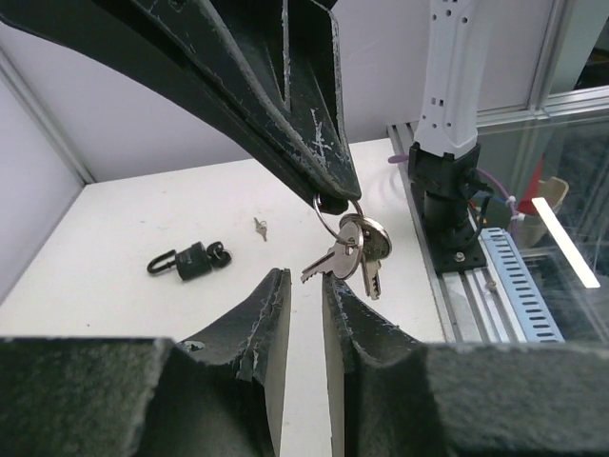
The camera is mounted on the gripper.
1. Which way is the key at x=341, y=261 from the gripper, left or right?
It's right for the key at x=341, y=261.
